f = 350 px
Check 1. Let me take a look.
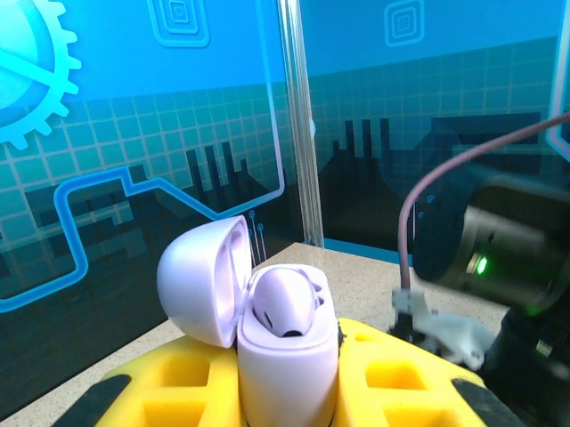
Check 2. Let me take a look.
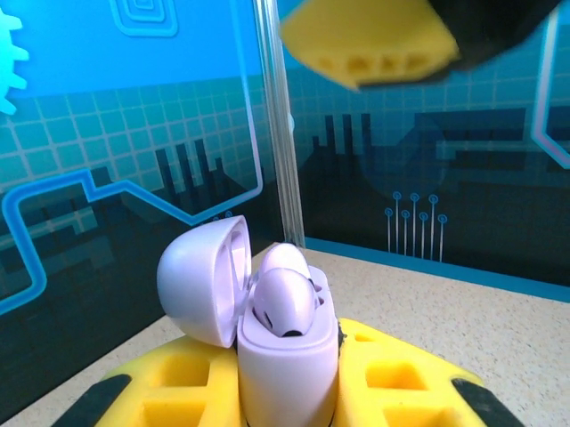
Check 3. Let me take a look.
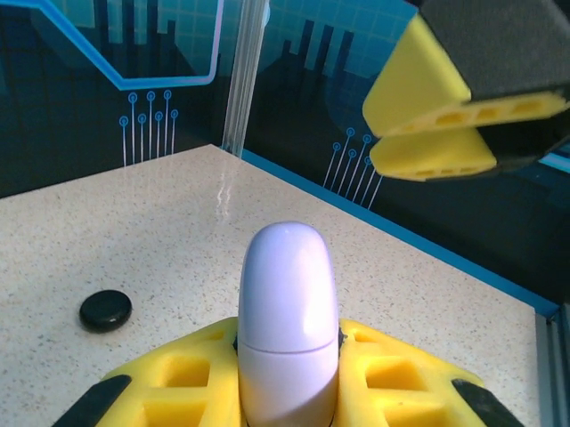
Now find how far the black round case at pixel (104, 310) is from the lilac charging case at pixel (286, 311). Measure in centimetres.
34.9

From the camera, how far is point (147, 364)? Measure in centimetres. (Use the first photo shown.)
6.5

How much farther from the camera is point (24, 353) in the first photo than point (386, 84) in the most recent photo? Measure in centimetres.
35.8

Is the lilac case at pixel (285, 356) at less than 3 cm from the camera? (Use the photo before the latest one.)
No

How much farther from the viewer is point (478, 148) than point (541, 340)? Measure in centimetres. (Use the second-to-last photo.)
12.4

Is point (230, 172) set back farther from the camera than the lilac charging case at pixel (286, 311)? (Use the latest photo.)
Yes

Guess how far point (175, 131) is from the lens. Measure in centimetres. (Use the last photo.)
70.0

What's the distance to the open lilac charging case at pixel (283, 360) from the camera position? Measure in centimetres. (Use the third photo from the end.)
5.9

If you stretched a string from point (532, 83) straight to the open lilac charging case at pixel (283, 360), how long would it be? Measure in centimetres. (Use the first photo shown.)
67.4

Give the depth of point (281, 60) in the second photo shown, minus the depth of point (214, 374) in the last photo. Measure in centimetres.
70.2

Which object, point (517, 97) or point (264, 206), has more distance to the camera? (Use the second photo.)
point (264, 206)

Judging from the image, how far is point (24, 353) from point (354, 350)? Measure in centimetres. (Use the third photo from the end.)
58.9

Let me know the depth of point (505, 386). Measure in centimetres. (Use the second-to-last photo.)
41.6

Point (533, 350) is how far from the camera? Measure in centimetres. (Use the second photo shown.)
46.2

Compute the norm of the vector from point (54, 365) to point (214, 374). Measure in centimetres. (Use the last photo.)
33.4

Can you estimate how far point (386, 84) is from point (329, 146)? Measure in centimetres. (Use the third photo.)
61.3

